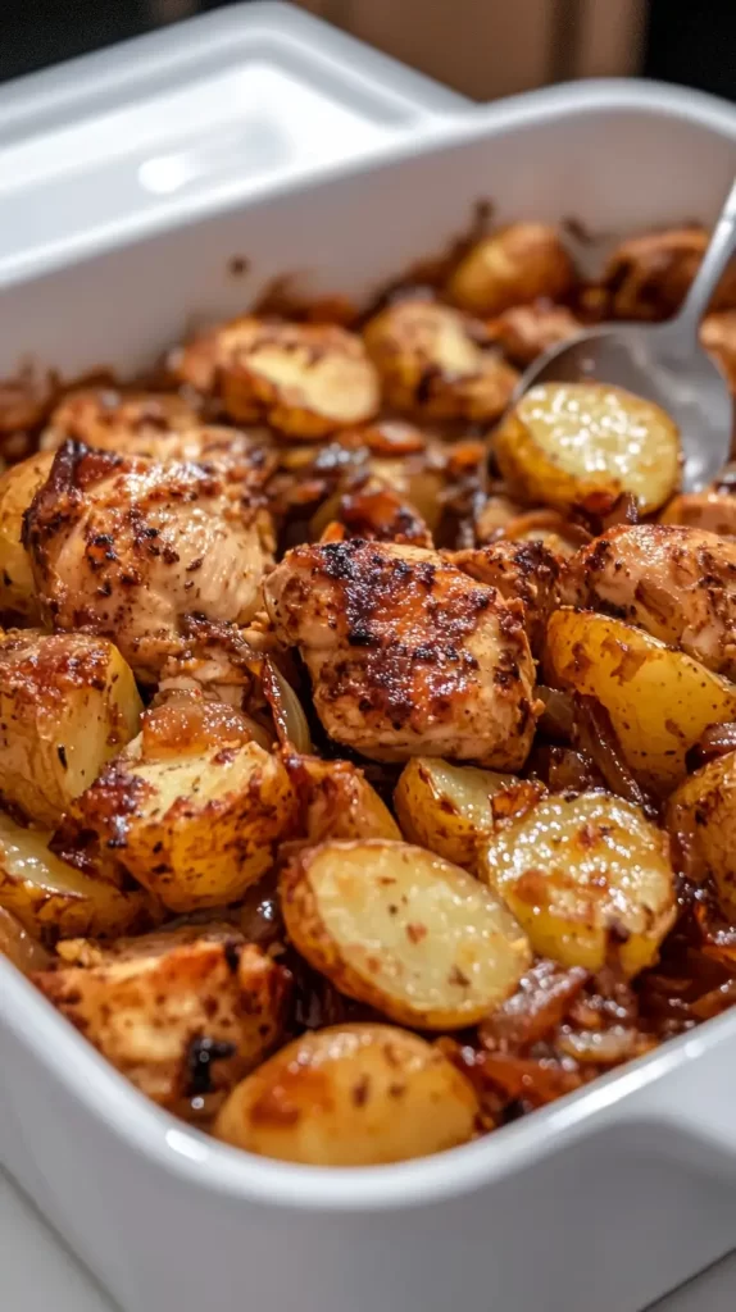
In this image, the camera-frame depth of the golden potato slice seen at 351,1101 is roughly 16.8 inches.
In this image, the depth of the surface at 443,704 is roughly 19.6 inches.
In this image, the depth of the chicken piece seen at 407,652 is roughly 20.0 inches.
